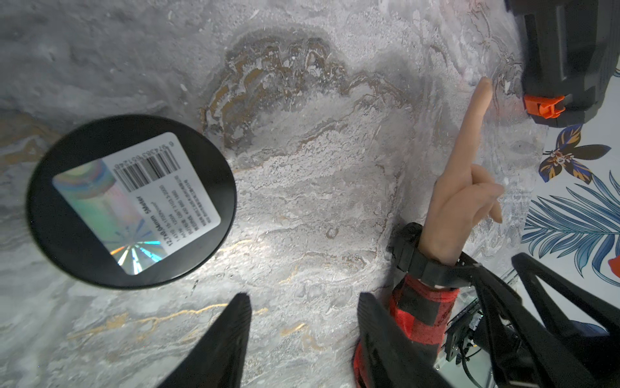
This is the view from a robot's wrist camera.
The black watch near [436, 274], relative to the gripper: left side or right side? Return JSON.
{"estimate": "right"}

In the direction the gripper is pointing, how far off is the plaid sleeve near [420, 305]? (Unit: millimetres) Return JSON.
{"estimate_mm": 92}

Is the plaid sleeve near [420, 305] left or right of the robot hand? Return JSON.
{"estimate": "right"}

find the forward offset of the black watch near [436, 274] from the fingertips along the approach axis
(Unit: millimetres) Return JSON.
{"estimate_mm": 96}

